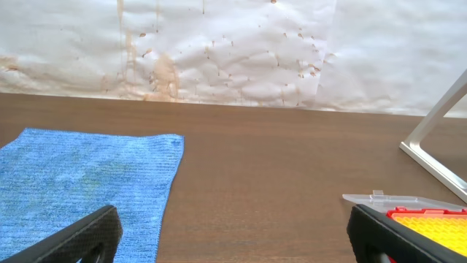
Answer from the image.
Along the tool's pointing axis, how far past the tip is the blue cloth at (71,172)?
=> Approx. 20.4 centimetres.
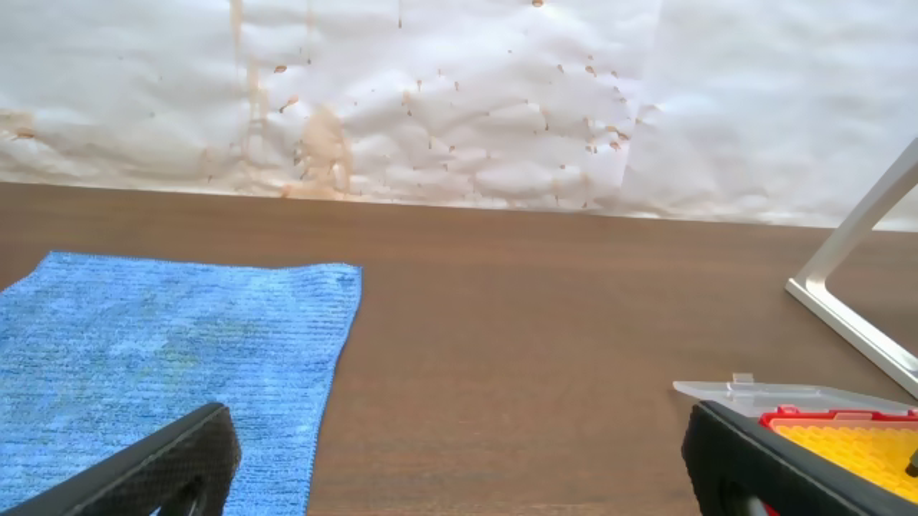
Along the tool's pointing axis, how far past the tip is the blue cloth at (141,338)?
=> Approx. 20.4 centimetres.
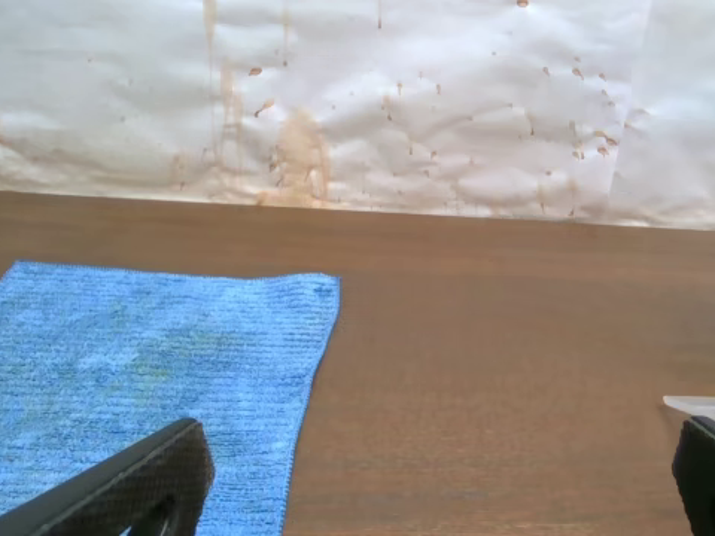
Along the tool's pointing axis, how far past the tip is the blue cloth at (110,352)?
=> Approx. 20.4 centimetres.
